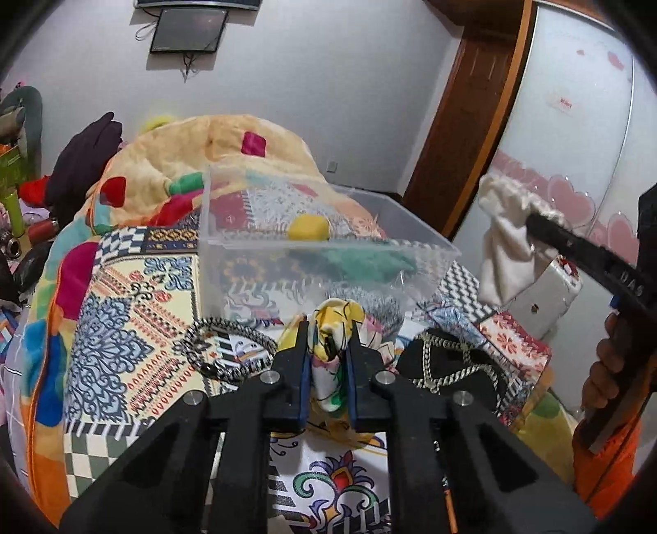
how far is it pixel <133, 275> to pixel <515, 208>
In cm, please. About 32 cm.
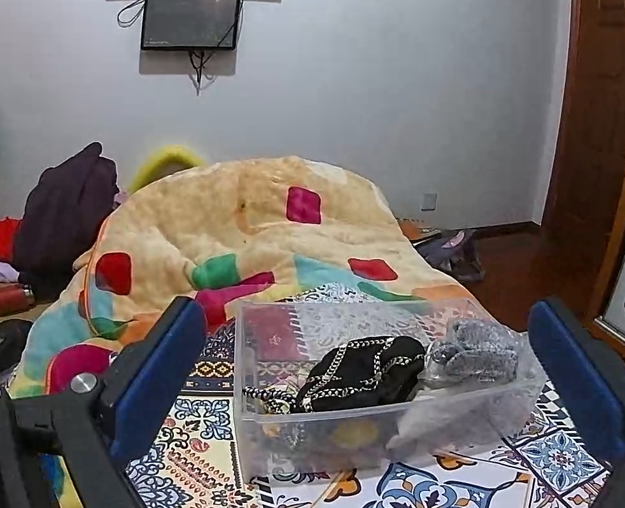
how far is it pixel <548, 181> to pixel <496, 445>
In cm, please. About 230 cm.
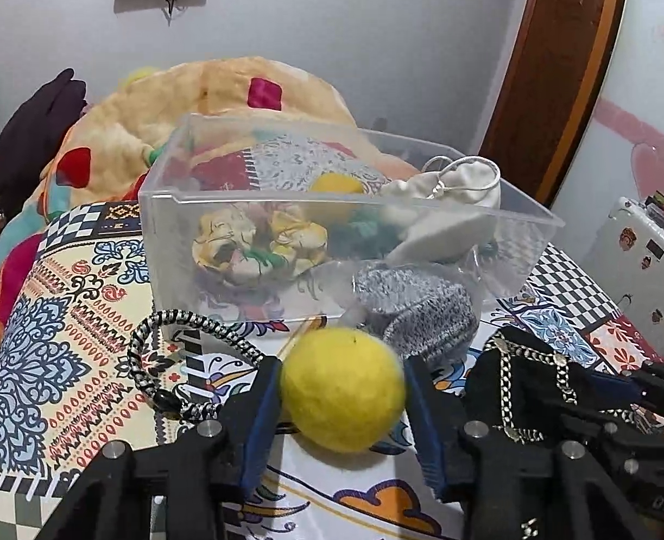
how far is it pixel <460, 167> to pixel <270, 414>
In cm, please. About 18 cm.
